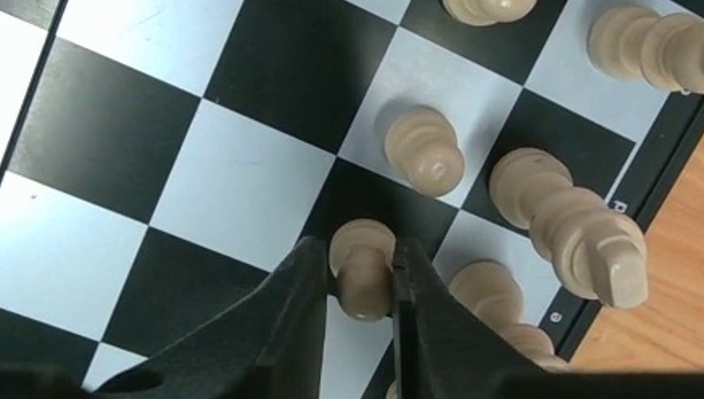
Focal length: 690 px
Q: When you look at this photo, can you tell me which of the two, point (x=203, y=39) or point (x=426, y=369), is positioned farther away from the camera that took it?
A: point (x=203, y=39)
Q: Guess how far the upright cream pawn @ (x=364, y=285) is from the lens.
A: 5.6 inches
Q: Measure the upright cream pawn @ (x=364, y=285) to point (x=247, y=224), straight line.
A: 1.3 inches
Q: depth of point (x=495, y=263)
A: 6.5 inches
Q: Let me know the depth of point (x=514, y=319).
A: 6.0 inches
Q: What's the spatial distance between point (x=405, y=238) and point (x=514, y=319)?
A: 1.2 inches
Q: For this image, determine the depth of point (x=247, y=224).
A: 6.2 inches
